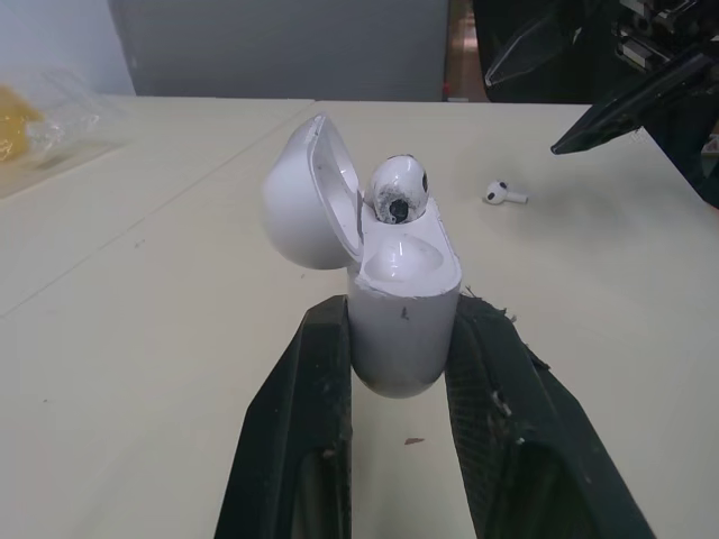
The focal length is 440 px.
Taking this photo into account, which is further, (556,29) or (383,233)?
(556,29)

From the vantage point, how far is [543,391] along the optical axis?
64 mm

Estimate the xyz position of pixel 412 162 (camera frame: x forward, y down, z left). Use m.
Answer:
(0.085, -0.021, -0.010)

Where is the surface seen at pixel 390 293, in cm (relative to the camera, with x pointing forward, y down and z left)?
(7.2, 0.4, -0.5)

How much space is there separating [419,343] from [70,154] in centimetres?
53.2

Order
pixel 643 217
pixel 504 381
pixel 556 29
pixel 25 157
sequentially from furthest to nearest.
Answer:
pixel 25 157
pixel 643 217
pixel 556 29
pixel 504 381

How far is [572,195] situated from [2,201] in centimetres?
48.6

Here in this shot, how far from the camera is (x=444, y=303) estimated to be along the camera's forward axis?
7.4cm

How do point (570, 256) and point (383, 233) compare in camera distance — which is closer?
point (383, 233)

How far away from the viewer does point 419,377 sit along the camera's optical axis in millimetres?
82

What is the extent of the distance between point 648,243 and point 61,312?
13.85 inches

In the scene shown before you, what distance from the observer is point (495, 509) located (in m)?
0.07

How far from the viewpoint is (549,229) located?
290mm

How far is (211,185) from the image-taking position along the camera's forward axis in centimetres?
39.1

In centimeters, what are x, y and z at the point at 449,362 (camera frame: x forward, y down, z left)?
(8.3, 1.7, -1.7)

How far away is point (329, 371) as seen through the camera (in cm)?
6.7

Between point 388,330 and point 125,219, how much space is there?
1.089 ft

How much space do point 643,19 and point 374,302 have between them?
0.747 ft

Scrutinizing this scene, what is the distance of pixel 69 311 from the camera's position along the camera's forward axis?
0.811 ft

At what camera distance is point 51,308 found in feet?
0.82

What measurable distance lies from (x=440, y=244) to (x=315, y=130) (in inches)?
1.23

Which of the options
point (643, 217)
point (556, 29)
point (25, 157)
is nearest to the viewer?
point (556, 29)

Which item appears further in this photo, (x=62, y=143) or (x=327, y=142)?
(x=62, y=143)
